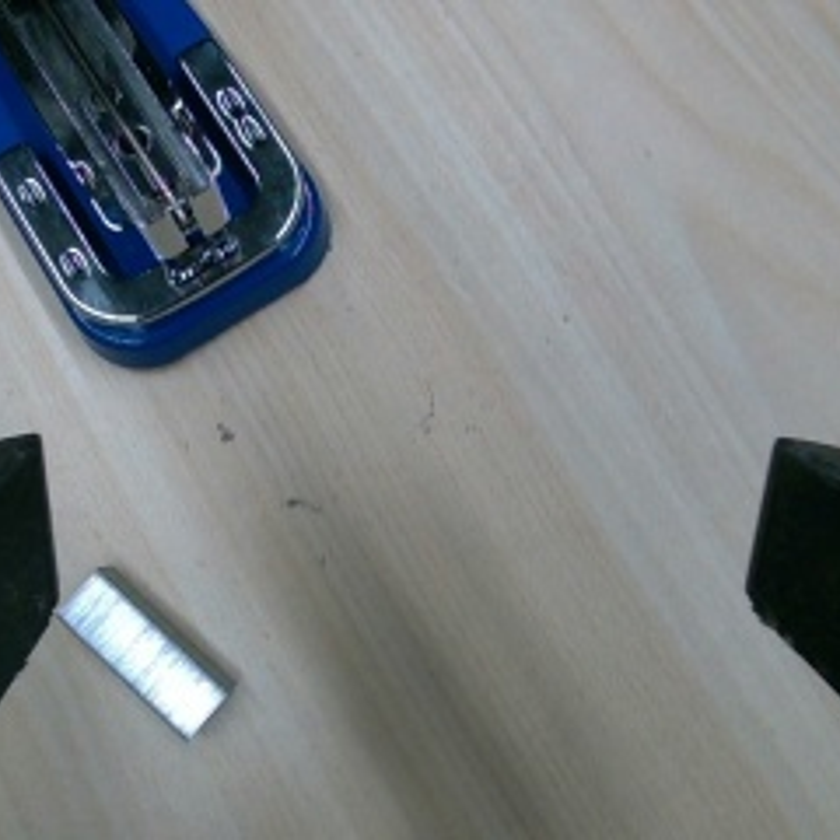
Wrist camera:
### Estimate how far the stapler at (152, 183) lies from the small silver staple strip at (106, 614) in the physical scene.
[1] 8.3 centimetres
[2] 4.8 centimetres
1

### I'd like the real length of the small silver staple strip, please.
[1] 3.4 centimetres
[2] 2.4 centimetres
1

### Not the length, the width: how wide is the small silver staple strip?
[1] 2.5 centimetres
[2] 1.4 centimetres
2

